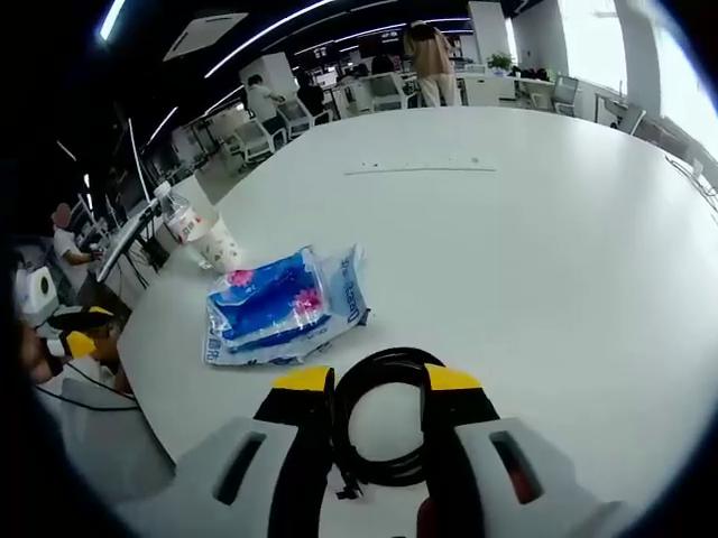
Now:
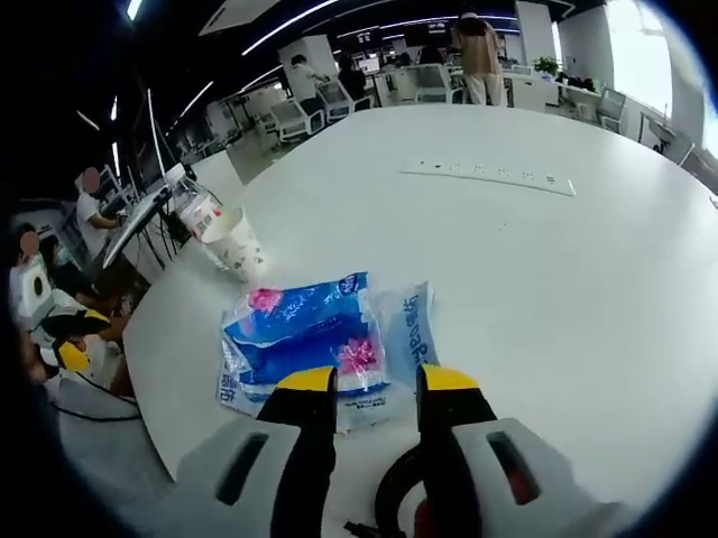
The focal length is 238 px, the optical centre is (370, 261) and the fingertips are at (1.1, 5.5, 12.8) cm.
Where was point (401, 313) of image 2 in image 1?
[338, 270]
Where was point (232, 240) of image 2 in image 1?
[212, 236]
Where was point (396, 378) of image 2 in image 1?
[335, 312]
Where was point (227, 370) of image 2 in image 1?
[212, 334]
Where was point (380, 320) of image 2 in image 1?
[323, 275]
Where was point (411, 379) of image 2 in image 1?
[345, 312]
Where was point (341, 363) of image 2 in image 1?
[294, 308]
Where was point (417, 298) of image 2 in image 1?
[350, 257]
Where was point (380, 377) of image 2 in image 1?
[323, 312]
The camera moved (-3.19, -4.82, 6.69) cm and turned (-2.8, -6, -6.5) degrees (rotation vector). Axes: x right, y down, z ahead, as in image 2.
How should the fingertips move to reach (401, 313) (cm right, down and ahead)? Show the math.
In image 1: (338, 270)
Lens distortion: small
Corrected for the turn = (338, 270) rotated by (2.8, 6, 6.5) degrees = (363, 256)
Shift in y = 256 − 313 = -57 px
Pixels from centre = 256 − 261 = -5 px
Depth = (focal length × move down − pixels from centre × move ahead) ÷ shift = (238 × (-4.82) − (-5) × 6.69) ÷ (-57) = (-1147.16 − (-33.45)) ÷ (-57) = -1113.71 ÷ (-57) = 19.5 cm
Right of the camera = (x − centre x) × depth ÷ focal length = (401 − 370) × 19.5 ÷ 238 = 2.5 cm
Down from the camera = (y − centre y) × depth ÷ focal length = (313 − 261) × 19.5 ÷ 238 = 4.3 cm
From the fingertips = (right, down, depth) − fingertips = (2.5, 4.3, 19.5) − (1.1, 5.5, 12.8) = (1.4, -1.2, 6.7) cm
Between the fingers? no
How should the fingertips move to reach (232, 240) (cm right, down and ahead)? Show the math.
In image 1: (212, 236)
Lens distortion: too large to triangulate
Depth ≈ 23.0 cm
Right of the camera ≈ -15.1 cm
Down from the camera ≈ -2.4 cm
From the fingertips = (right, down, depth) − fingertips = (-15.1, -2.4, 23.0) − (1.1, 5.5, 12.8) = (-16.2, -7.9, 10.2) cm
Between the fingers? no
